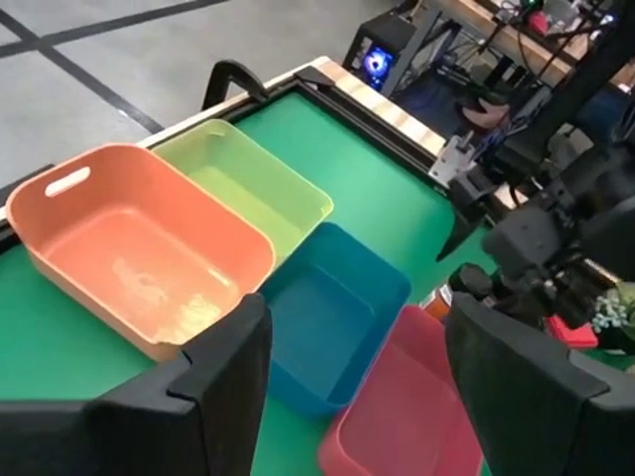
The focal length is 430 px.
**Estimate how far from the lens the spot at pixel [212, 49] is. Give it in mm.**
2401 millimetres

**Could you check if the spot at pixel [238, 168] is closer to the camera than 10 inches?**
nope

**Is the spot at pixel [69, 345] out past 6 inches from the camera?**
yep

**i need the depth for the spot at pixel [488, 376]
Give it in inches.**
3 inches

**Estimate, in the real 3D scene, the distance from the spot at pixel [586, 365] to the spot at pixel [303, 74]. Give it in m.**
0.80 metres

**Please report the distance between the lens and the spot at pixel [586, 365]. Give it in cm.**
7 centimetres

